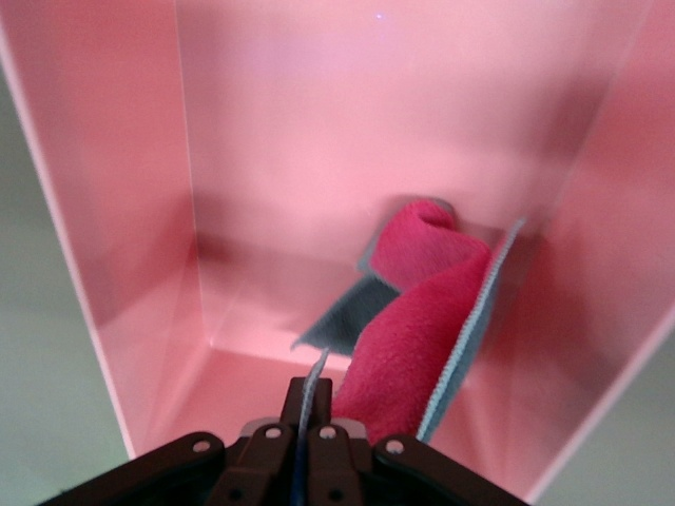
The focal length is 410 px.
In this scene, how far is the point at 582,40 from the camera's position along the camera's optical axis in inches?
7.35

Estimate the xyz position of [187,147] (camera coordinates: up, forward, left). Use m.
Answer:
(0.063, 0.236, 0.089)

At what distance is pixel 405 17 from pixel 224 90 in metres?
0.098

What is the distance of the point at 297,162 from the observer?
0.766 feet

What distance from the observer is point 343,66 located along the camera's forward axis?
203 mm

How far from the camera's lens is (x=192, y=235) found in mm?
266

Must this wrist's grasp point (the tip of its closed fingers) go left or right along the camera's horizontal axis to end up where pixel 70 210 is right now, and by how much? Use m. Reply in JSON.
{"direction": "left", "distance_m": 0.095}

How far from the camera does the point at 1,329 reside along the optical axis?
342 mm

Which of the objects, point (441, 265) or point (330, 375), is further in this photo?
point (330, 375)

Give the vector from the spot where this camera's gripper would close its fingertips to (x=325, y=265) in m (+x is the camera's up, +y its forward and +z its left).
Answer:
(0.053, 0.107, -0.001)

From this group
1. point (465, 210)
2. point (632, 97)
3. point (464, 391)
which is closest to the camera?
point (632, 97)

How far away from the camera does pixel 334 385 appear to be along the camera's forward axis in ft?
1.038

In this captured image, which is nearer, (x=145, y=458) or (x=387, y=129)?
(x=145, y=458)

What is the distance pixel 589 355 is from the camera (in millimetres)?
192

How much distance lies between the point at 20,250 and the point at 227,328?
0.158m

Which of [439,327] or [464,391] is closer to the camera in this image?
[439,327]

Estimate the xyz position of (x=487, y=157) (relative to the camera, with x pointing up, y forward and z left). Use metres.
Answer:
(0.053, 0.221, -0.080)

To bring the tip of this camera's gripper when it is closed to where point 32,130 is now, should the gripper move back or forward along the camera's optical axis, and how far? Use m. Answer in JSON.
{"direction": "back", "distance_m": 0.027}

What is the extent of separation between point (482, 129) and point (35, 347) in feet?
1.295

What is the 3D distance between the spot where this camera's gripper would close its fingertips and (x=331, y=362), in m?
0.157

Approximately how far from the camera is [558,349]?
0.217m

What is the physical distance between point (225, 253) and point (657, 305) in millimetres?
233

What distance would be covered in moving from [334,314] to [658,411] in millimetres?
266

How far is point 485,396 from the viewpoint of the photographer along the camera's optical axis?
11.65 inches

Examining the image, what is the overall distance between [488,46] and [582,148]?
2.92 inches

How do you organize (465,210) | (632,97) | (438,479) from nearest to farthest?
1. (438,479)
2. (632,97)
3. (465,210)

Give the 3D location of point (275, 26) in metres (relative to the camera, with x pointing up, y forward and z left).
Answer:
(0.110, 0.196, 0.031)
